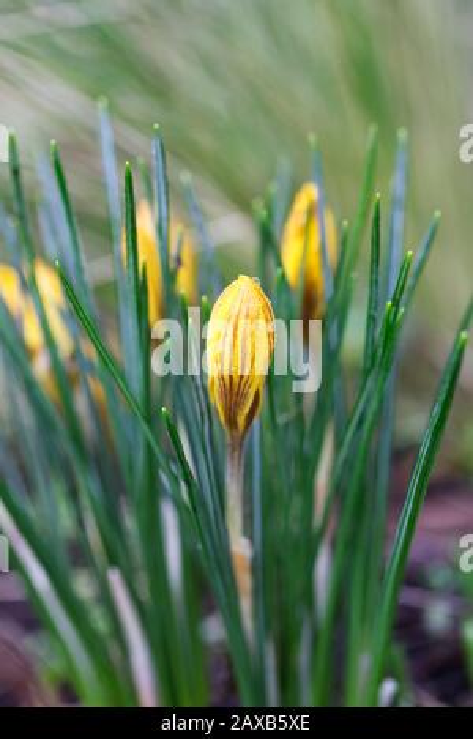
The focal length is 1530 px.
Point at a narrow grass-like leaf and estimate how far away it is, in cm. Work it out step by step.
Location: (413, 514)
Opposite edges: (369, 703), (461, 331)
Span in the image = √((461 - 369)² + (703 - 331)²) = 383 px
Physical span ≈ 7.3 cm
Distance from the camera = focal length × physical span / span in the image = 1530 × 7.3 / 383 = 29.2 cm
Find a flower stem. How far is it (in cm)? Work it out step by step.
Location: (235, 489)
Opposite edges: (235, 437), (235, 542)
Span in the image = 542 - 437 = 105 px
Physical span ≈ 2.2 cm
Distance from the camera = focal length × physical span / span in the image = 1530 × 2.2 / 105 = 32.1 cm
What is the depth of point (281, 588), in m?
0.348
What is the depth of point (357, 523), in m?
0.346
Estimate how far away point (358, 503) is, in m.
0.342
